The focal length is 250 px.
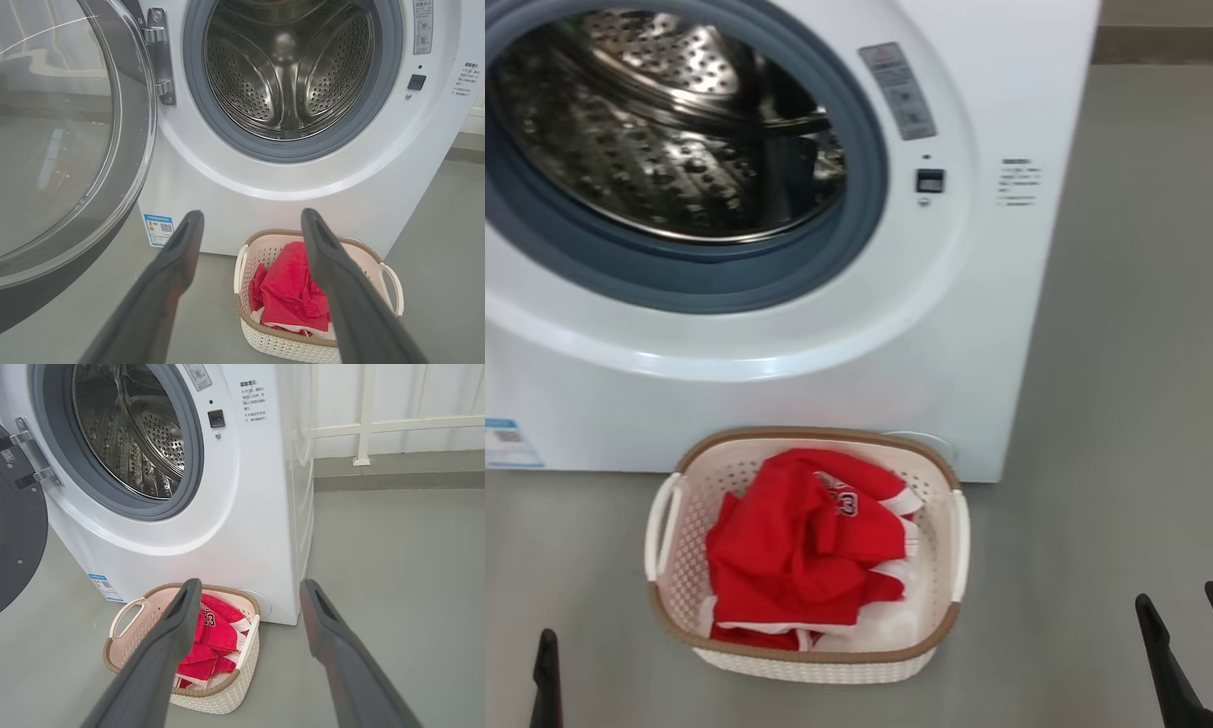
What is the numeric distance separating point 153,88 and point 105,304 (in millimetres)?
507

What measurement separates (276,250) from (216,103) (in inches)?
13.49

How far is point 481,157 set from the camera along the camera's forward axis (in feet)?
3.72

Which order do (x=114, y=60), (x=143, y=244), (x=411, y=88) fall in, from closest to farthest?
1. (x=114, y=60)
2. (x=411, y=88)
3. (x=143, y=244)

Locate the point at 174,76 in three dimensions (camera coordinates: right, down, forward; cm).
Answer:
(-11.2, -17.5, 40.6)

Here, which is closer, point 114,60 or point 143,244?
point 114,60

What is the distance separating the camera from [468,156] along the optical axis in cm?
114.4

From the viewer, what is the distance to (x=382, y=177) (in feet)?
1.46

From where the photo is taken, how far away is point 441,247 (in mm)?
691

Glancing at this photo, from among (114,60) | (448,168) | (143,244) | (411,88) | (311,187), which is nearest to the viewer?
(114,60)

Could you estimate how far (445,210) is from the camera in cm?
83.1

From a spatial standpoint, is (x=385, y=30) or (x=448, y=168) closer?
(x=385, y=30)

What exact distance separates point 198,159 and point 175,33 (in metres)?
0.22

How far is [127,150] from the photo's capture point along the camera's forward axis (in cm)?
30.5

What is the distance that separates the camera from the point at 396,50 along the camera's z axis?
33.9 cm

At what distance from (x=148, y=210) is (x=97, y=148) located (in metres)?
0.29

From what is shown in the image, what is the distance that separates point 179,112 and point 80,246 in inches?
11.06

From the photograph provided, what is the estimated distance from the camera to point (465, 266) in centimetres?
63.7

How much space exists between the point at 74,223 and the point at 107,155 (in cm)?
8.9

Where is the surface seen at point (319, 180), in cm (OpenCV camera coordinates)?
(15.3, -0.2, 48.5)

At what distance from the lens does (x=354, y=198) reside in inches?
18.79

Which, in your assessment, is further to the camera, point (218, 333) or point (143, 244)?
point (143, 244)

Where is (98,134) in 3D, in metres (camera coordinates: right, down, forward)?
(-0.174, -0.057, 0.299)
